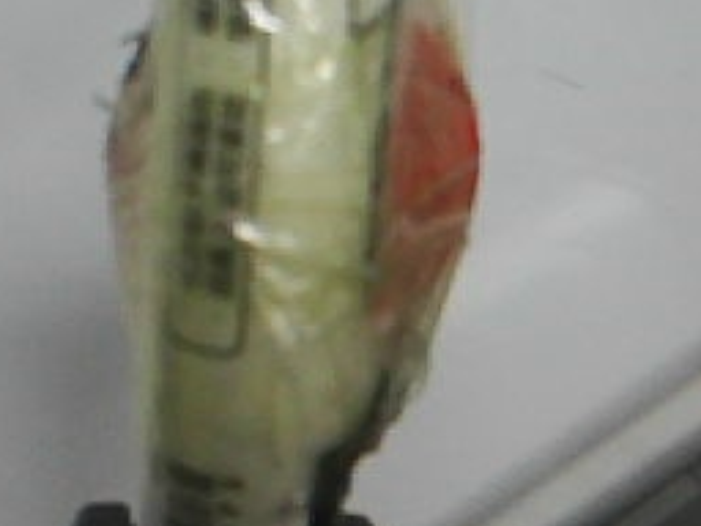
What is the range offset of the point at x=88, y=80 behind the point at x=455, y=80? A rough figure will do.
=> 0.09 m
Is it the point at x=157, y=335 or the point at x=647, y=58 that's farther from the camera?
=> the point at x=647, y=58
Distance of the point at x=225, y=513 from camera < 0.21 m? Answer yes or no.
=> yes
How far off is the point at x=223, y=141 from whoever took this picture? A rough figure will do.
=> 0.08 m
If I'm looking through this camera, how far away is the point at x=434, y=75? A rough figure will do.
=> 0.09 m
